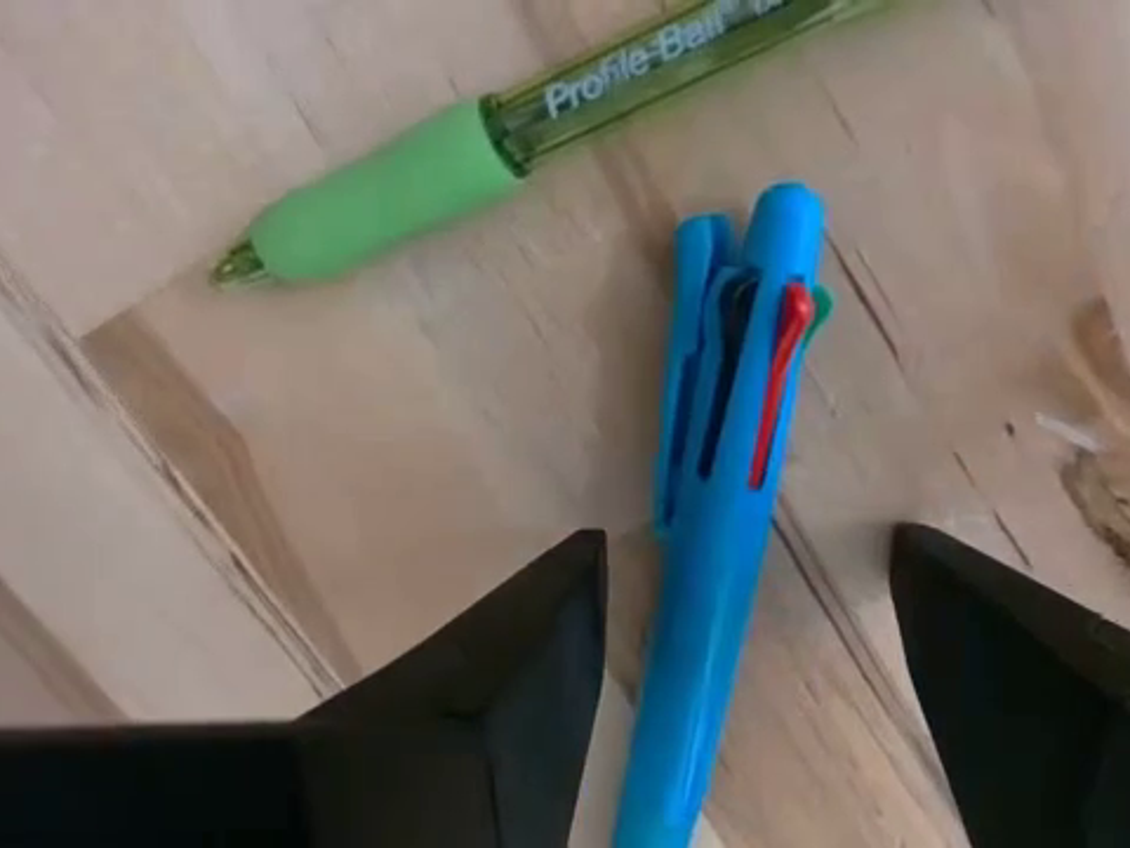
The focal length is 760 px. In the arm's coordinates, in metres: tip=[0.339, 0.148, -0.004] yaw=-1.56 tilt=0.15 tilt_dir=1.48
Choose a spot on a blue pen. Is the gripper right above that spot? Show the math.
Blue pen: pixel (721, 448)
Going straight down, the gripper lands at: (751, 554)
Offset right in the picture ≈ -0.004 m
Offset up in the picture ≈ 0.019 m
Picture right, in the arm's axes = (cos(yaw), sin(yaw)) = (cos(-1.56), sin(-1.56)) = (0.011, -1.000)
Picture up, in the arm's axes = (-sin(yaw), cos(yaw)) = (1.000, 0.011)
Move = offset right × picture right + offset up × picture up = -0.004 × (0.011, -1.000) + 0.019 × (1.000, 0.011) = (0.019, 0.004) m
Target = tip + move = (0.339, 0.148) + (0.019, 0.004) = (0.358, 0.152) m
Length of the move = √(0.019² + 0.004²) = 0.019 m
Lined up (within 0.02 m)? 0.019 < 0.02, so yes
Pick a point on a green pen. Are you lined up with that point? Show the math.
Green pen: pixel (476, 147)
Going straight down, the gripper lands at: (751, 554)
Offset right in the picture ≈ -0.033 m
Offset up in the picture ≈ 0.054 m
Picture right, in the arm's axes = (cos(yaw), sin(yaw)) = (cos(-1.56), sin(-1.56)) = (0.011, -1.000)
Picture up, in the arm's axes = (-sin(yaw), cos(yaw)) = (1.000, 0.011)
Move = offset right × picture right + offset up × picture up = -0.033 × (0.011, -1.000) + 0.054 × (1.000, 0.011) = (0.054, 0.034) m
Target = tip + move = (0.339, 0.148) + (0.054, 0.034) = (0.393, 0.182) m
Length of the move = √(0.054² + 0.034²) = 0.064 m
Lined up (within 0.02 m)? 0.064 ≥ 0.02, so no
